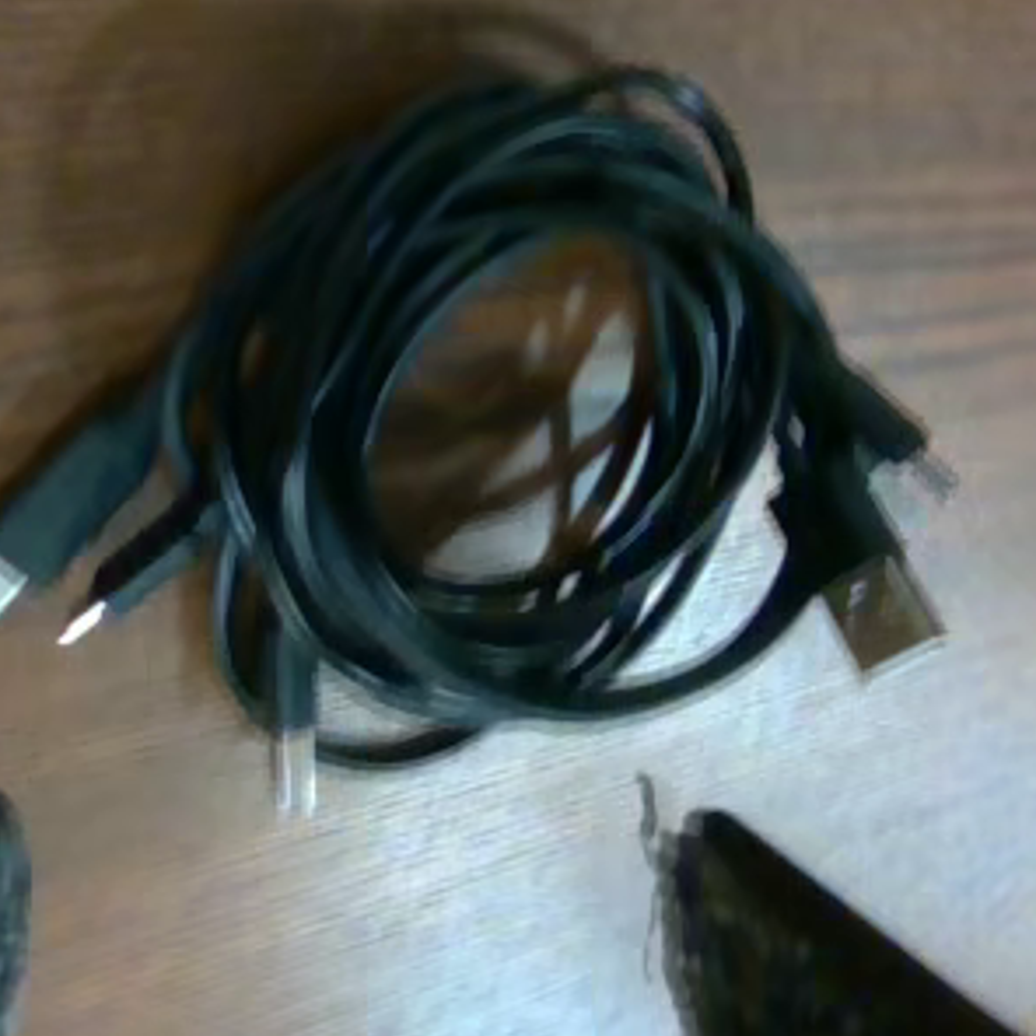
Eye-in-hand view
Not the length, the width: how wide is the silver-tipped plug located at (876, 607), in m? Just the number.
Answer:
0.013
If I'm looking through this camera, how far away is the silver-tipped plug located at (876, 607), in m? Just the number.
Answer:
0.152
